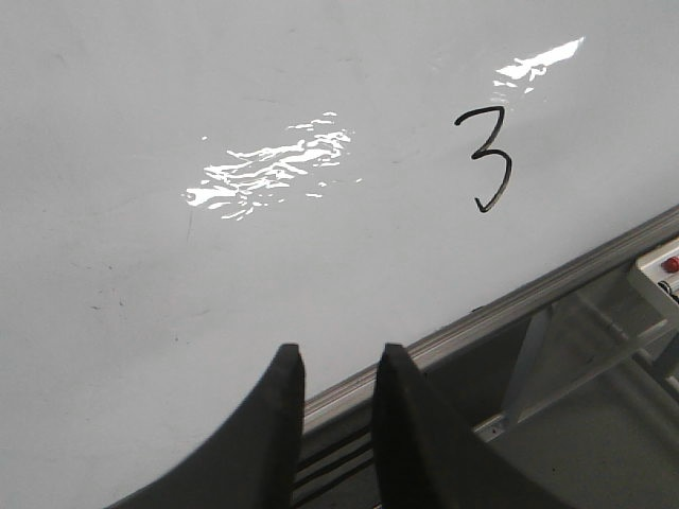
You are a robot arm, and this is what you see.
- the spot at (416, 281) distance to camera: 13.1 inches
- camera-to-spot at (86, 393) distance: 10.9 inches
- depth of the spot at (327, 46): 11.5 inches
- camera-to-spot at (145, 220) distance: 10.8 inches
